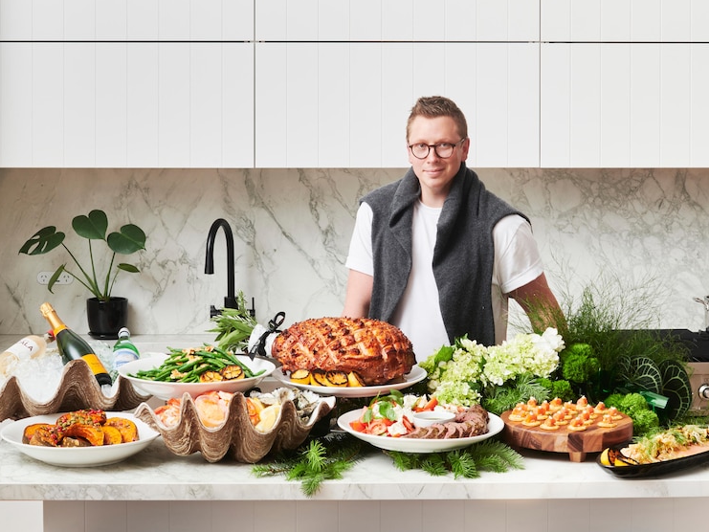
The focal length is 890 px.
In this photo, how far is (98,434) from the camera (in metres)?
1.50

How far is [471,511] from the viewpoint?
1.64m

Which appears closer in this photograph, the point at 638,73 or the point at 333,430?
the point at 333,430

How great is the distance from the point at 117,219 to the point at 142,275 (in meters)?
0.24

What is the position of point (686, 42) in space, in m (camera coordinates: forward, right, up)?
(3.17, 1.19, 0.80)

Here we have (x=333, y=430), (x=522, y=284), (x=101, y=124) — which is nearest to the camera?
(x=333, y=430)

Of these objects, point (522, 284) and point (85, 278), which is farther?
point (85, 278)

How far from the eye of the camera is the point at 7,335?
3.54 meters

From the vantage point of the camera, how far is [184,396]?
1452 millimetres

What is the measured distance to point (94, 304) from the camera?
3.36 meters

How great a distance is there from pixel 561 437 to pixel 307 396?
455mm

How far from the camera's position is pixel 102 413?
5.09 ft

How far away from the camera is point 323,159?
10.4ft

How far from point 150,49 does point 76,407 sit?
5.81 ft

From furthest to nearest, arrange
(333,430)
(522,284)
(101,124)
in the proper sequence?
(101,124)
(522,284)
(333,430)

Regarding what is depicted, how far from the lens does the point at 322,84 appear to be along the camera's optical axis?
3.16 m

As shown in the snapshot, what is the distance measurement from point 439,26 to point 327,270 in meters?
1.07

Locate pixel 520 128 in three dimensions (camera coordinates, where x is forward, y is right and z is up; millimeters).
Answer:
(3175, 597, 493)

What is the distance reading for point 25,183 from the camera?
11.6 feet

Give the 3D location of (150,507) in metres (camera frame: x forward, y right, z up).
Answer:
(1.64, -0.38, -0.45)

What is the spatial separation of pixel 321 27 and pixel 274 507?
1987 millimetres

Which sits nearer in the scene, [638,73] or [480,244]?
[480,244]

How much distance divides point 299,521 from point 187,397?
364 millimetres
